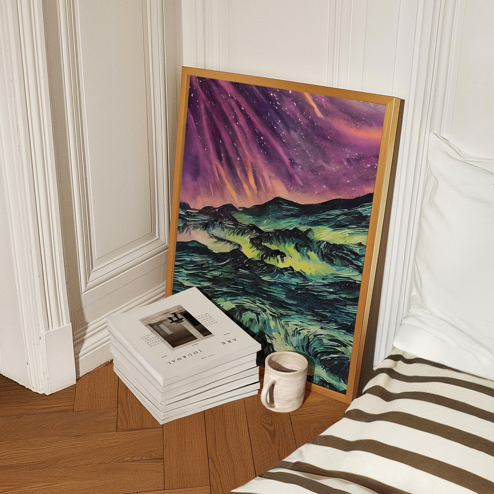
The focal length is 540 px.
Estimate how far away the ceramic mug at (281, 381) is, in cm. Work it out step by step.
Opposite edges: (284, 351), (284, 412)
Actual size ≈ 15.8 cm
Apparent size = 412 - 351 = 61 px
Distance from the camera = focal length · actual size / apparent size = 540 · 15.8 / 61 = 139.9 cm
